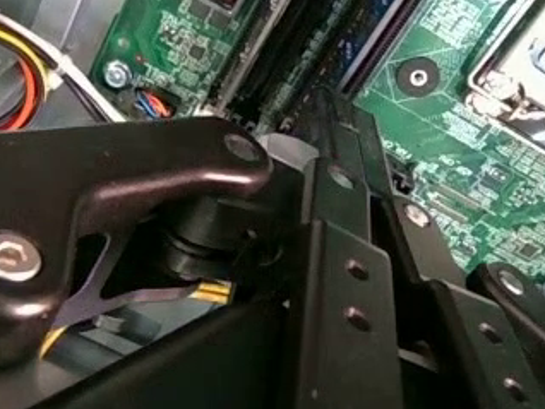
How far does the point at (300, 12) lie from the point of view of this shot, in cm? 17.3 centimeters
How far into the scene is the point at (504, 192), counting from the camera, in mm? 205 millimeters
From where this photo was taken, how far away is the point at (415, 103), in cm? 19.2 centimeters
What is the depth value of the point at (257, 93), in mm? 186 millimeters
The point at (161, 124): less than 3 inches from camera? nope
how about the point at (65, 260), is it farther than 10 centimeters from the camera nope
